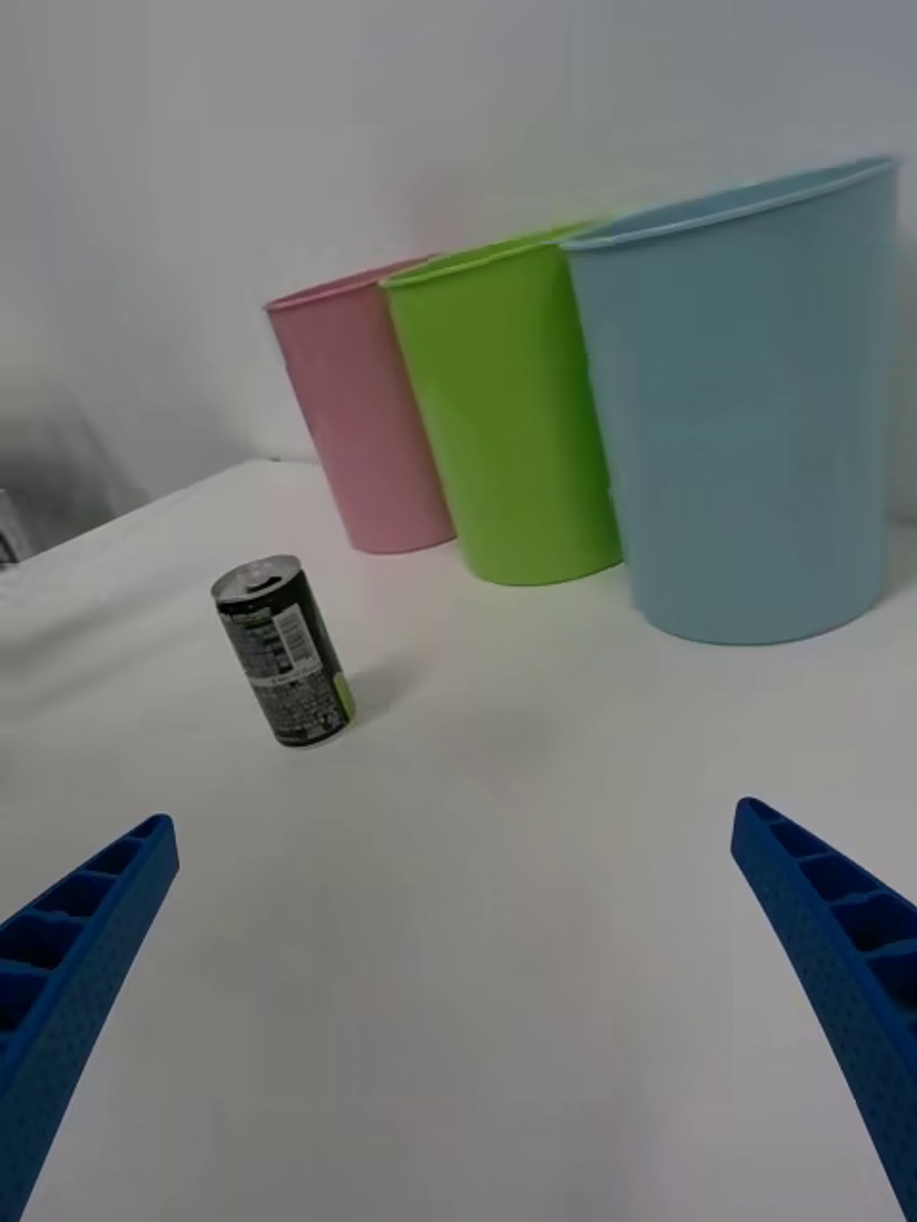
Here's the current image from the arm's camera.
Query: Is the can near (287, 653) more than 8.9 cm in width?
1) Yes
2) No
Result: 2) No
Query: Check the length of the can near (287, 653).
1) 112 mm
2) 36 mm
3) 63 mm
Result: 1) 112 mm
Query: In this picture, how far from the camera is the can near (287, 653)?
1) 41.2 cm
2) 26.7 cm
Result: 1) 41.2 cm
